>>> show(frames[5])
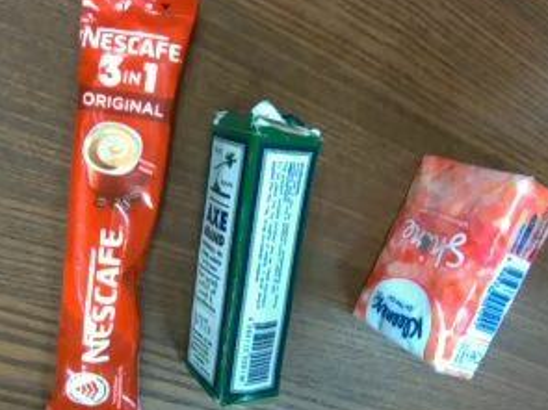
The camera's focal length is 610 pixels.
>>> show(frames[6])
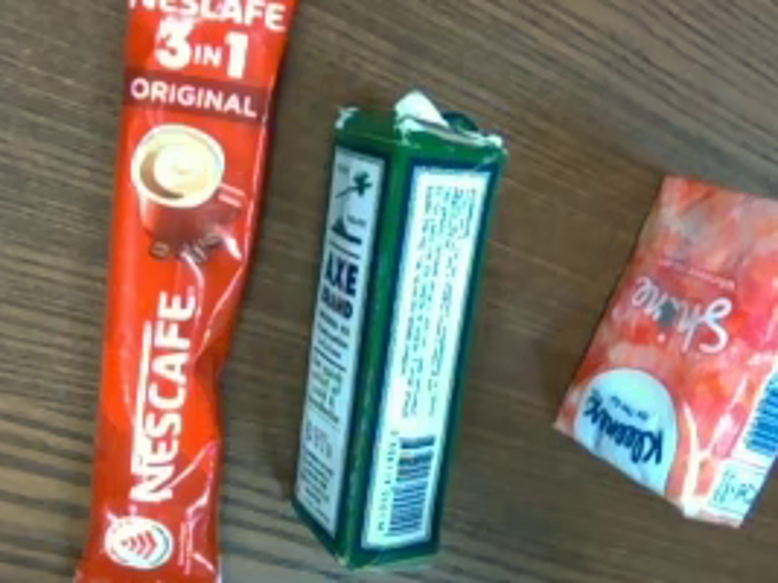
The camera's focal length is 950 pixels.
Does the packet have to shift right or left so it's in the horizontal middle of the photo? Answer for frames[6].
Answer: Left.
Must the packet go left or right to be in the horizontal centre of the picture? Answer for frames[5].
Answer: Left.
